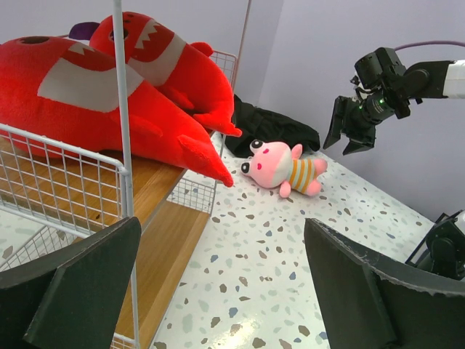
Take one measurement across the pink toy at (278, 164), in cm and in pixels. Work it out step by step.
True size ≈ 19.0 cm
Endpoints: (251, 151), (320, 185)
Size in pixels = √((320 - 251)² + (185 - 151)²) = 77 px
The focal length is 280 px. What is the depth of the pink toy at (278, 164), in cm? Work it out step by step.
Distance = focal length × true size / size in pixels = 280 × 19.0 / 77 = 69.1 cm
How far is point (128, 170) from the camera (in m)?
0.170
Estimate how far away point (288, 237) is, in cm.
59.0
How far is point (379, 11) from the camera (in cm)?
75.0
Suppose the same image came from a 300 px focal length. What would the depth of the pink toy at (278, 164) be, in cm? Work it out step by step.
Distance = focal length × true size / size in pixels = 300 × 19.0 / 77 = 74.0 cm
